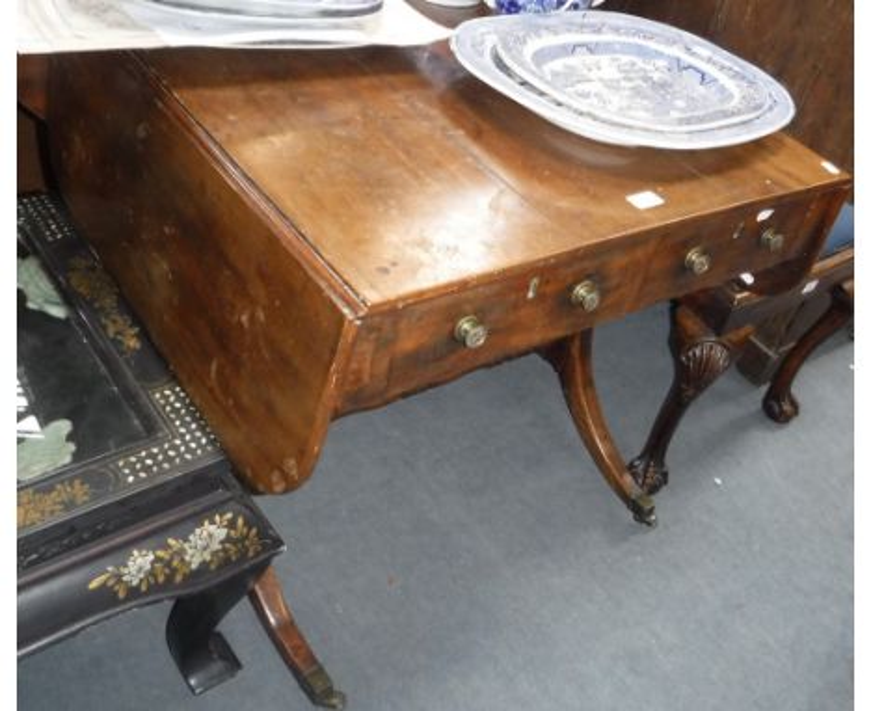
(1) Can you tell me whether the mahogany sofa table located at 401,233 or the blue and white platter located at 622,79 is closer to the camera?
Solution: the mahogany sofa table
(2) The mahogany sofa table located at 401,233 — real length?
Solution: 1.00 meters
(3) How long does the blue and white platter located at 622,79 measure from end to end?
Solution: 0.53 meters
(4) The black lacquered table located at 118,469 is how far from the camera?
Solution: 1.83 meters
